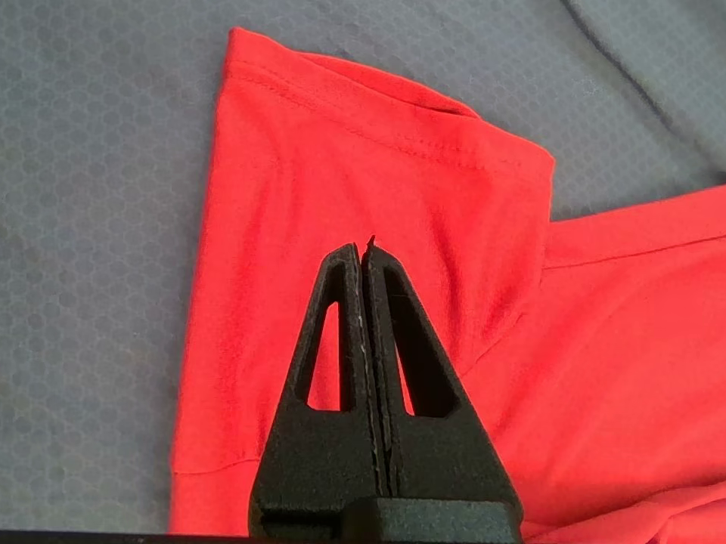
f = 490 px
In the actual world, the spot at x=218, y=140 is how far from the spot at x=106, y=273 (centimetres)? 7 centimetres
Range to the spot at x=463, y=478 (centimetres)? 8 centimetres
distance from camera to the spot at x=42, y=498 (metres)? 0.17 metres
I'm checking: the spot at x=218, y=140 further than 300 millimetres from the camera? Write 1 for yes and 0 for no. 0
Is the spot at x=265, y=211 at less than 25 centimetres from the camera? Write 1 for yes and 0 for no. 1
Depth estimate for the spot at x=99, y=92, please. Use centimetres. 19 centimetres
